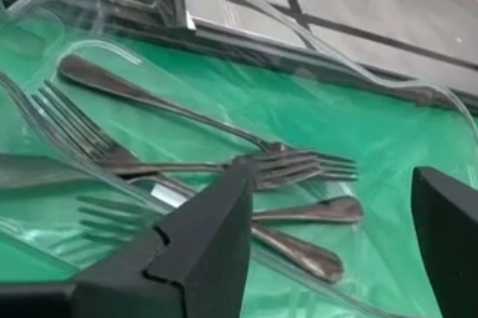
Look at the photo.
(1) distance from camera to the grey fork near <321, 264>?
Solution: 11.6 inches
(2) Which direction, up or down in its own view, must the hand go to point right at the grey fork near <321, 264>?
Solution: down
